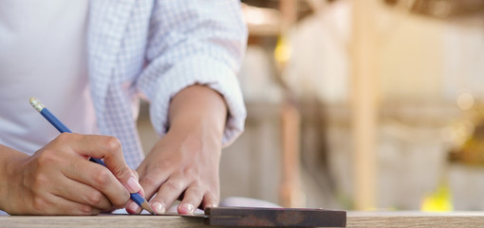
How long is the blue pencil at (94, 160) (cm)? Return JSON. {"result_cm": 16.2}
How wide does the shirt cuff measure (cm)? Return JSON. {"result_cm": 10.8}
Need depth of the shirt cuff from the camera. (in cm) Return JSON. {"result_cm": 129.0}
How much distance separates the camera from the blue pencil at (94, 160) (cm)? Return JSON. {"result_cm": 98.8}
